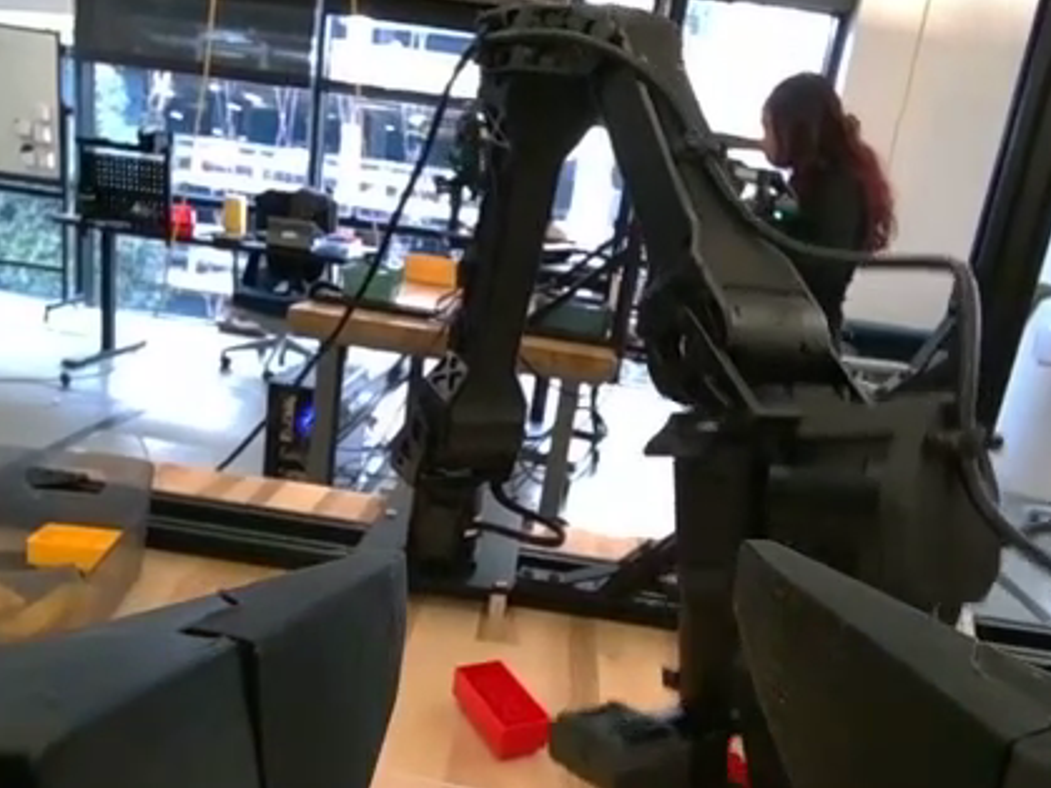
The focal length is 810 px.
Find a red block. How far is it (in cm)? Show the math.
Location: (505, 716)
Edges: (470, 665), (534, 752)
Size in the image = sqrt((534 - 470)^2 + (752 - 665)^2) = 108 px
Physical size ≈ 6.8 cm
Distance = focal length * physical size / size in the image = 810 * 6.8 / 108 = 51.0 cm
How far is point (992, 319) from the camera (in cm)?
55.8
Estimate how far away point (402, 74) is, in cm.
408.7
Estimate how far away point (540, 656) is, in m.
0.57
